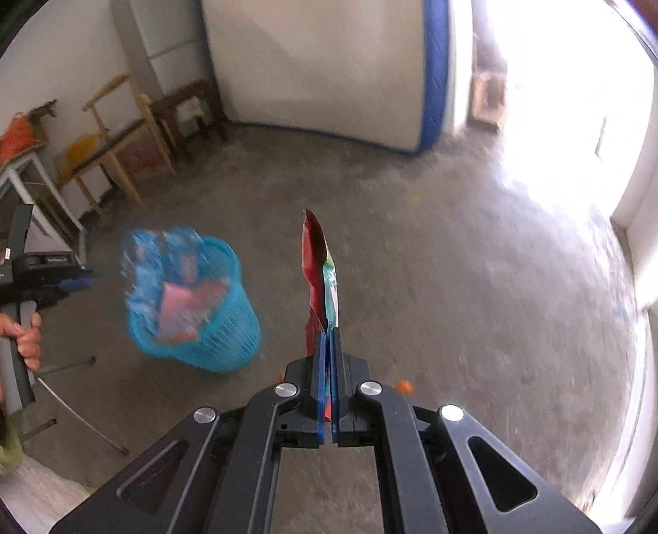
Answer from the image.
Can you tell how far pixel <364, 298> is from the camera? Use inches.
22.7 inches
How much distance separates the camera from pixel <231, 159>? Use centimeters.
116.5 centimeters
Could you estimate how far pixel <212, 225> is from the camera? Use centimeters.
84.1 centimeters
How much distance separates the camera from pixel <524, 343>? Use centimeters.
43.6 centimeters
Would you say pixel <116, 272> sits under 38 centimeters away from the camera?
nope
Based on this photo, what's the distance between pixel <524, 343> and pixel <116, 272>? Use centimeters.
135.3 centimeters
